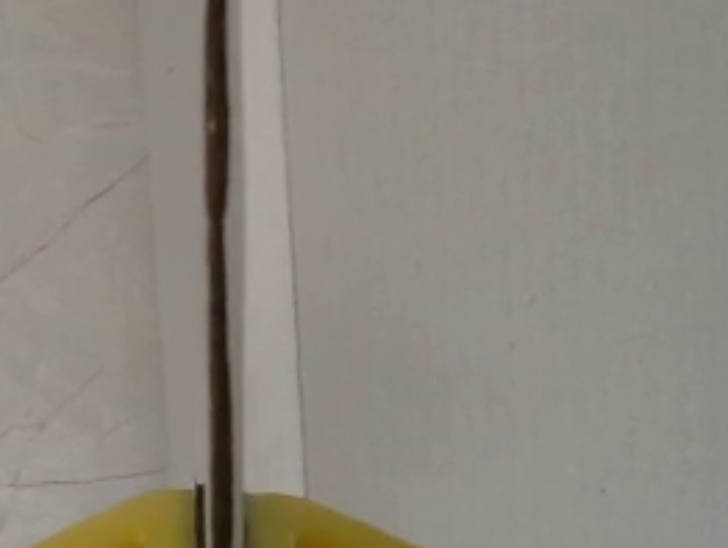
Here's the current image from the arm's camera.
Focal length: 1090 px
**Camera-to-point <646, 101> range? I need it in meters. Roughly is fine. Leave out the unit.**
0.21

**How far is point <682, 452> from me, looking through this camera? I need it in meters. Roughly is fine. Leave out the unit.**
0.23

**How much distance separates the camera from point <640, 304>? I need it in meters. Roughly is fine. Leave out the unit.**
0.22

**Compute the depth of point <4, 82> in camera coordinates. I need it in meters. Roughly is fine. Leave out the unit.**
0.20

**Checking: how far is point <646, 101> from point <37, 446>? I need it in meters. Roughly is fine. Leave out the unit.**
0.14

